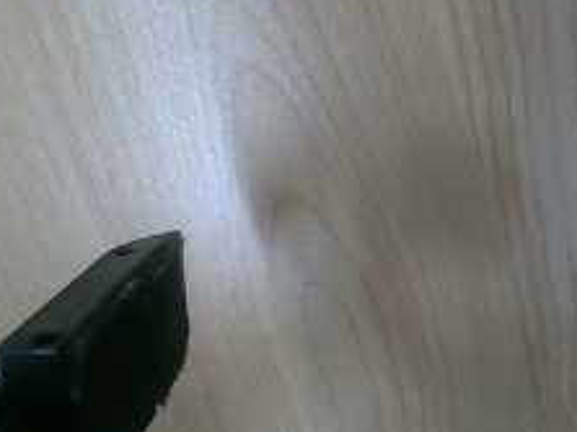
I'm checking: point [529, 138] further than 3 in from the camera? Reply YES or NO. YES
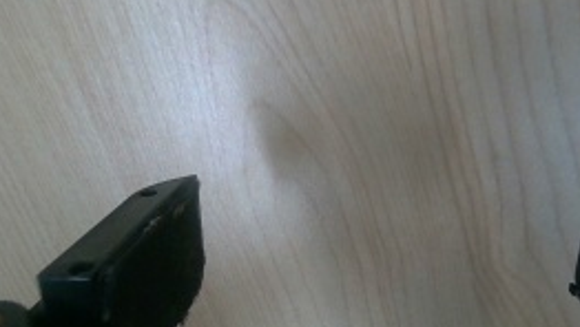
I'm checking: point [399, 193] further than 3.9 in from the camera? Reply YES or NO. YES
